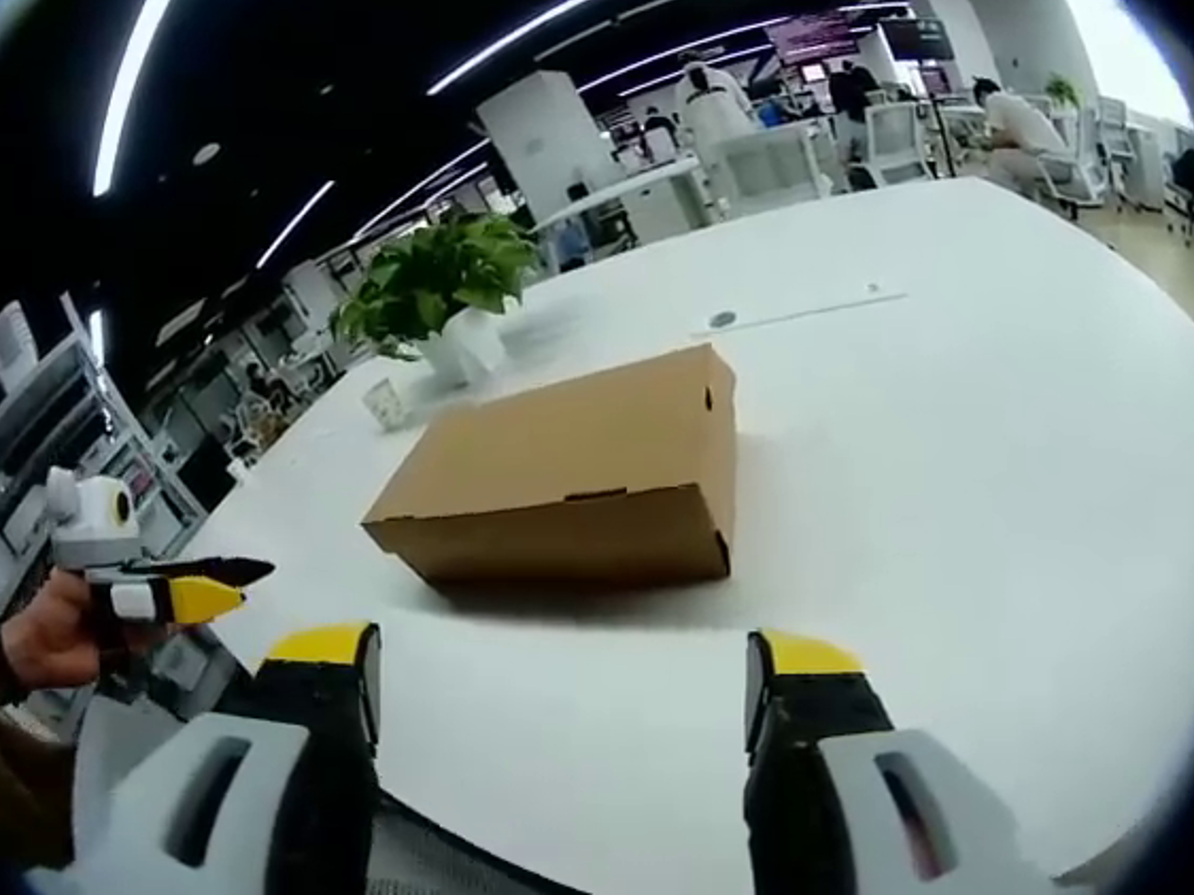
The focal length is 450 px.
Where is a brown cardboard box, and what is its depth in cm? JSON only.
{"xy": [595, 479], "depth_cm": 26.6}
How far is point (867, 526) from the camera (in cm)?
23.6
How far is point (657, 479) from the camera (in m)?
0.240
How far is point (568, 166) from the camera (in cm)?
474.3
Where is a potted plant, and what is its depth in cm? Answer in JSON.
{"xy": [436, 283], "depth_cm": 69.8}
